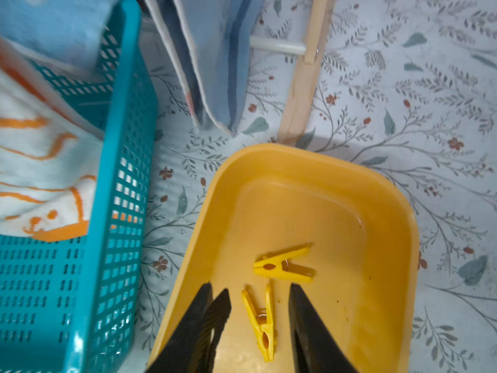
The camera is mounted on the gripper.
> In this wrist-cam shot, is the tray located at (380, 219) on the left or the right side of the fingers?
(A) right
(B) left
A
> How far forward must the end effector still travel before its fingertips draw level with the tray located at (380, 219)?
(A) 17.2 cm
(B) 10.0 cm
B
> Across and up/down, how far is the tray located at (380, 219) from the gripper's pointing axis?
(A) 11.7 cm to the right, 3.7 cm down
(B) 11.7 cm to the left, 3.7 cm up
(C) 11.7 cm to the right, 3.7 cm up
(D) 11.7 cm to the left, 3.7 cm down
A
